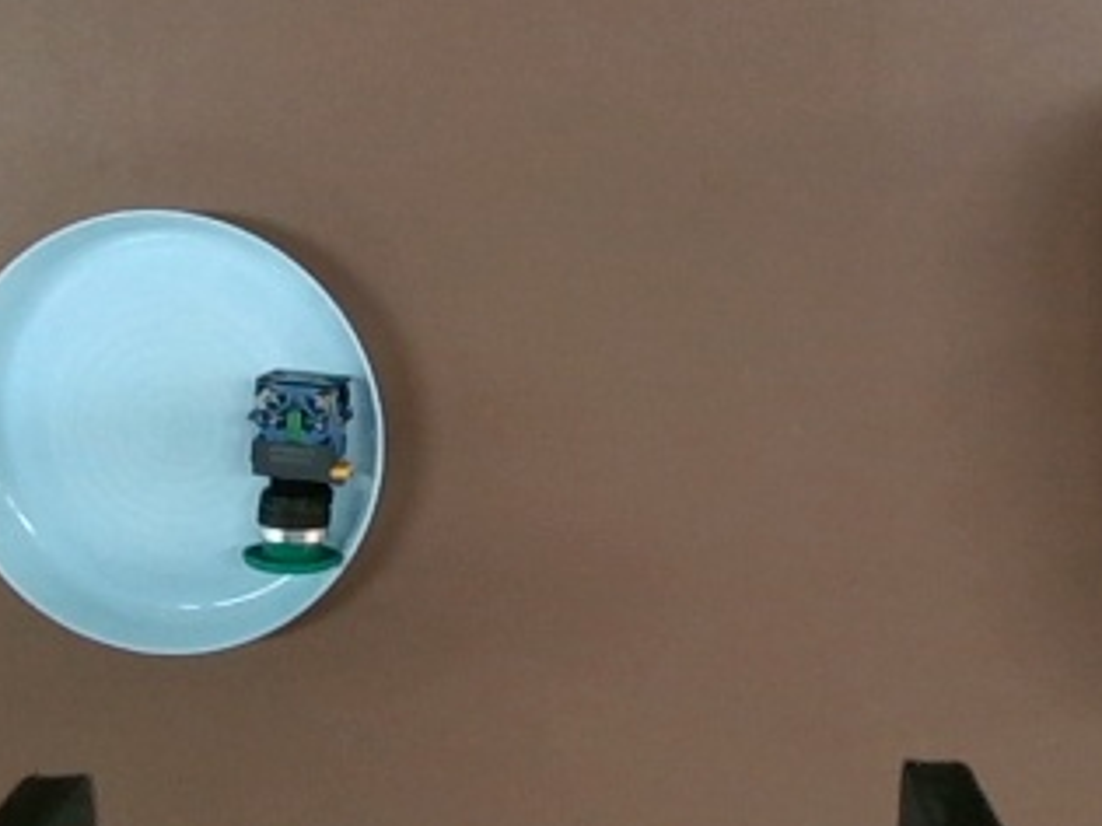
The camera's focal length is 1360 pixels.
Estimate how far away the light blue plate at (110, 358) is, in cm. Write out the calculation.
Real size ~ 18.3 cm
Edges: (93, 223), (233, 645)
Size in pixels = sqrt((233 - 93)**2 + (645 - 223)**2) = 445 px
Distance = focal length * real size / size in pixels = 1360 * 18.3 / 445 = 55.9 cm
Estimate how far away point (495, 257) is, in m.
0.550
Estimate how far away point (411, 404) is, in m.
0.560
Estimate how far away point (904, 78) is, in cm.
53.2
